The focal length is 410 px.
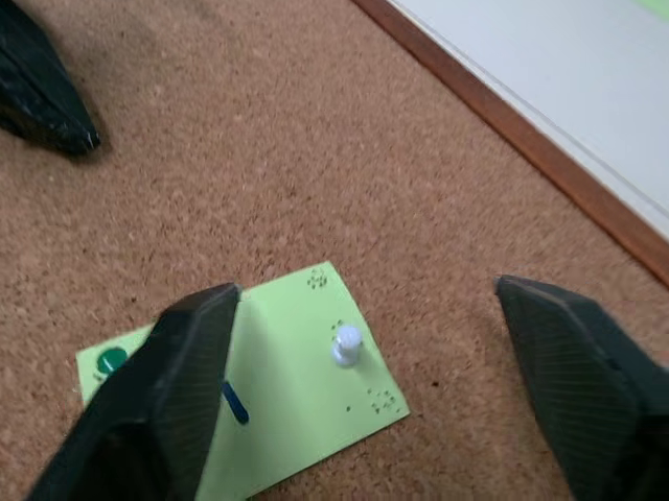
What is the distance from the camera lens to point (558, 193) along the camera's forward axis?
164 millimetres

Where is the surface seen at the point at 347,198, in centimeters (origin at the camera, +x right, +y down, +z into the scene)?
(0.6, -1.9, 14.7)

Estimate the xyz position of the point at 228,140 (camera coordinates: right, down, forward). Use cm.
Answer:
(-3.9, -4.2, 15.5)

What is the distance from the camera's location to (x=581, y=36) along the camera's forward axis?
0.815 ft

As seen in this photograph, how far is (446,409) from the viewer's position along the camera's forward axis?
112mm

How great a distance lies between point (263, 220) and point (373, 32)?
0.13 meters

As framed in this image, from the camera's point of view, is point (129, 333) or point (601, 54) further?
point (601, 54)

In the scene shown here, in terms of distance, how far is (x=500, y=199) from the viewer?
0.516 ft

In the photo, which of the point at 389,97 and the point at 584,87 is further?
the point at 584,87

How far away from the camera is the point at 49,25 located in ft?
0.59

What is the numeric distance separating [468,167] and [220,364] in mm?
124

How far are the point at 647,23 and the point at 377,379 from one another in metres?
0.31

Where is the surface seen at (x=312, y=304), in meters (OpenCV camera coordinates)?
(-0.006, 0.015, 0.123)

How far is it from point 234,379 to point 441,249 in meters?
0.08

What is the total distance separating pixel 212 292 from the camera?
93 millimetres

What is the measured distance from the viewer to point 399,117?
175mm

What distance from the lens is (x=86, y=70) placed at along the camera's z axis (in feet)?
0.55

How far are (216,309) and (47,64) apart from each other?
0.368 feet

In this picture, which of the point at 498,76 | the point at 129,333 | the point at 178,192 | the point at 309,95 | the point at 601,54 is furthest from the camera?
the point at 601,54

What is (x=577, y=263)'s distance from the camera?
0.15 m

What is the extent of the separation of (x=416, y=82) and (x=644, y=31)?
0.18 m

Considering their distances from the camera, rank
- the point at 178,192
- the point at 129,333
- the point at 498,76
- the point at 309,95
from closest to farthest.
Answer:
the point at 129,333
the point at 178,192
the point at 309,95
the point at 498,76

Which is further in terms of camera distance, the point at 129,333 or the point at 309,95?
the point at 309,95
